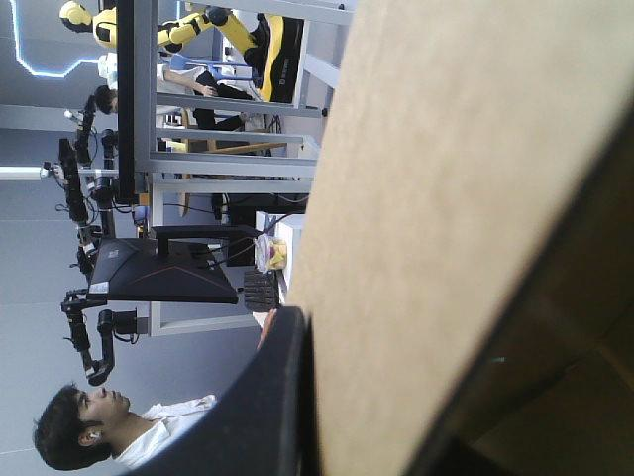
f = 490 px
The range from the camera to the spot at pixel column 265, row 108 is 3.5 m.
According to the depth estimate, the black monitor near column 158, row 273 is 1.5 m from the camera.
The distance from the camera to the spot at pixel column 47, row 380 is 2.8 m.
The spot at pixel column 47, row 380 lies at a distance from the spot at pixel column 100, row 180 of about 1.4 m.
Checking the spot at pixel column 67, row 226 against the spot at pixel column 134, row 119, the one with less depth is the spot at pixel column 134, row 119.
